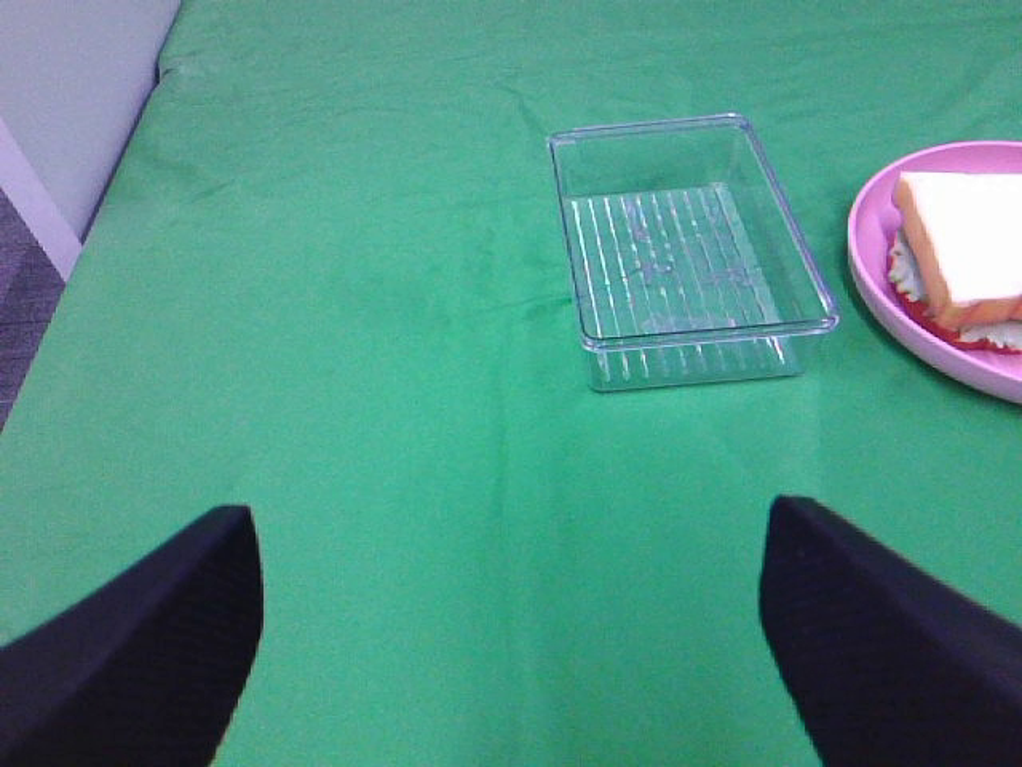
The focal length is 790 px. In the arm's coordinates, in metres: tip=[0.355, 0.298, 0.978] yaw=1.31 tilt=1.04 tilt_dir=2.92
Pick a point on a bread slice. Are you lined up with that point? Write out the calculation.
Bread slice: pixel (960, 216)
Spot straight below the gripper: below the picture
Gap right in the picture ≈ 0.247 m
Gap up in the picture ≈ 0.287 m
Picture right, in the arm's axes = (cos(yaw), sin(yaw)) = (cos(1.31), sin(1.31)) = (0.258, 0.966)
Picture up, in the arm's axes = (-sin(yaw), cos(yaw)) = (-0.966, 0.258)
Move = gap right × picture right + gap up × picture up = 0.247 × (0.258, 0.966) + 0.287 × (-0.966, 0.258) = (-0.214, 0.313) m
Goal = tip + move = (0.355, 0.298) + (-0.214, 0.313) = (0.141, 0.611) m
Distance to move = √((-0.214)² + 0.313²) = 0.379 m
Lined up (within 0.02 m)? 0.379 ≥ 0.02, so no
